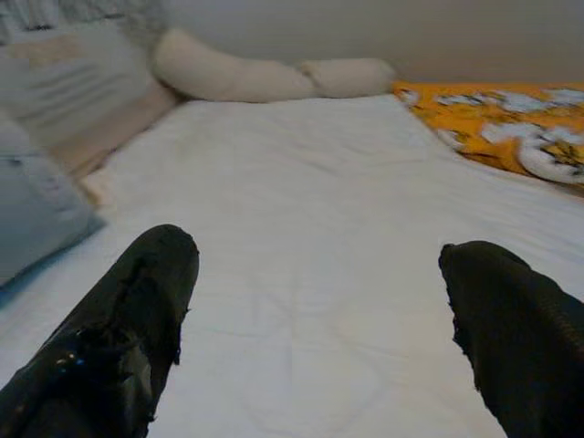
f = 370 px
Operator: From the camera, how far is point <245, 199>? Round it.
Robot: 59 centimetres
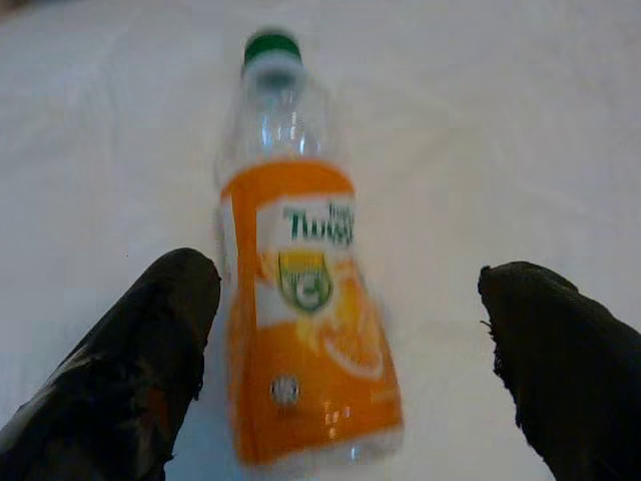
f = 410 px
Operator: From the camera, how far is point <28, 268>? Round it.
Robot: 16 centimetres
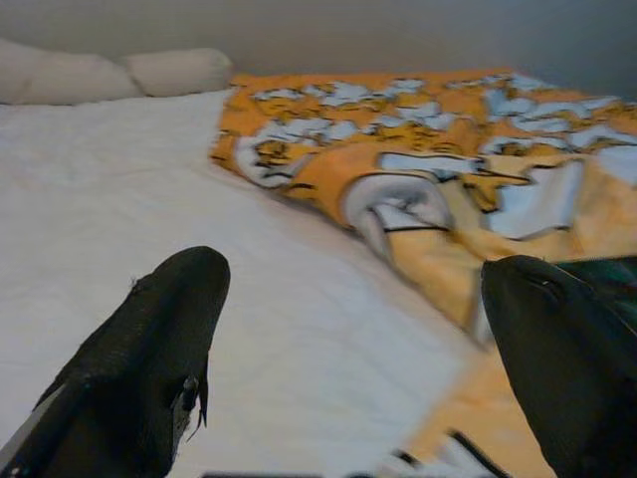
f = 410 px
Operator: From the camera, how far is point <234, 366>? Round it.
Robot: 32 centimetres
